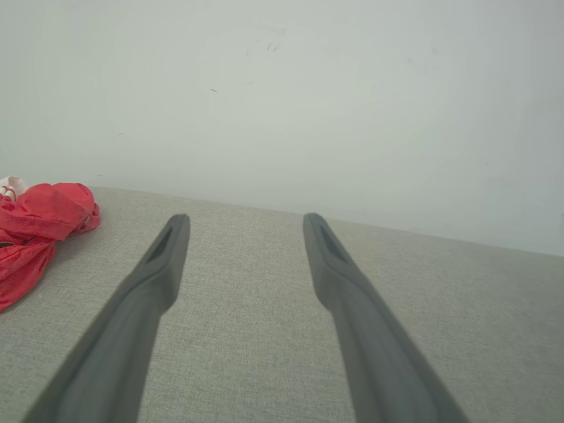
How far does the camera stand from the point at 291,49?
0.541 meters

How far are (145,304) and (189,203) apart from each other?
1.372 ft

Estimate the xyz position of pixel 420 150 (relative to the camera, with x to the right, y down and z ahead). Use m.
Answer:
(0.296, -0.132, 0.635)

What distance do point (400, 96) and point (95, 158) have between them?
2.274 ft

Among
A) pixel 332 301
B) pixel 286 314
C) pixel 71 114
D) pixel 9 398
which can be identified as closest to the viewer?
pixel 332 301

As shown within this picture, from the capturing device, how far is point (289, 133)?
615 millimetres

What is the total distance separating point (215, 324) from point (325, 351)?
101 millimetres

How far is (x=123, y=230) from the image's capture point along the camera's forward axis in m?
0.363

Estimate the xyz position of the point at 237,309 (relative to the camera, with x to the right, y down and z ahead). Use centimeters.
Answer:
(-4.5, 9.6, 28.1)

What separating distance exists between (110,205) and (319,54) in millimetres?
464

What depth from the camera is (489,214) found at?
710 millimetres

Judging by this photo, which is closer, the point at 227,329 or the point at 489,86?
the point at 227,329

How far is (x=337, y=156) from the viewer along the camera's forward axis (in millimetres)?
640

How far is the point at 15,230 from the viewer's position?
0.243 metres

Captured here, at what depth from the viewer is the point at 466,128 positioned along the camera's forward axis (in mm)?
616

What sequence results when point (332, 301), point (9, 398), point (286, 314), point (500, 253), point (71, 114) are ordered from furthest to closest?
point (71, 114), point (500, 253), point (286, 314), point (9, 398), point (332, 301)

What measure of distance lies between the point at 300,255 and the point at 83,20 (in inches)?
24.17

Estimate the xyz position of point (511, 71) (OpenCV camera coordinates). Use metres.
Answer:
(0.442, -0.271, 0.564)

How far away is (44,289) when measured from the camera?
25.8cm

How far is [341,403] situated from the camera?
0.225 m

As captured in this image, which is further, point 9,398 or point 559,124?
point 559,124

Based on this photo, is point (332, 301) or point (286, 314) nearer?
point (332, 301)

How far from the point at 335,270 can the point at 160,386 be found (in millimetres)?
202
